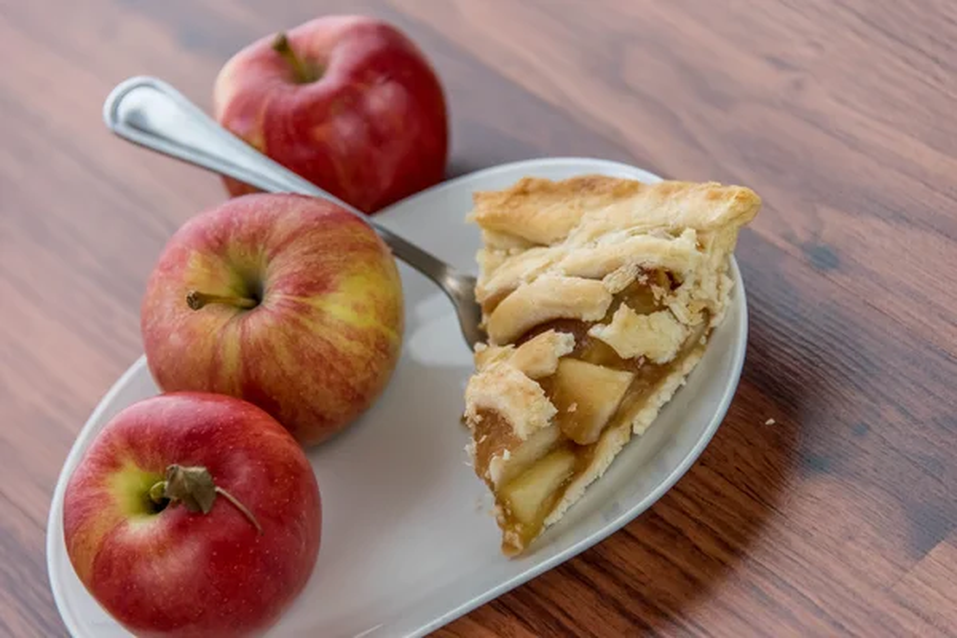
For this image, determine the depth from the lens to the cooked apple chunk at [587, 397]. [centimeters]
Roughly 51.0 cm
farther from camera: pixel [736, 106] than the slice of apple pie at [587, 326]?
Yes
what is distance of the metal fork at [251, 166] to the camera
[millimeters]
Roughly 587 mm
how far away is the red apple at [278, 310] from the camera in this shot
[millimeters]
Roughly 526 mm
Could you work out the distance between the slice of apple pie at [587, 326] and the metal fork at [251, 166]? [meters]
Roughly 0.131 m
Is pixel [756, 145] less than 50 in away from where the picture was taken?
Yes
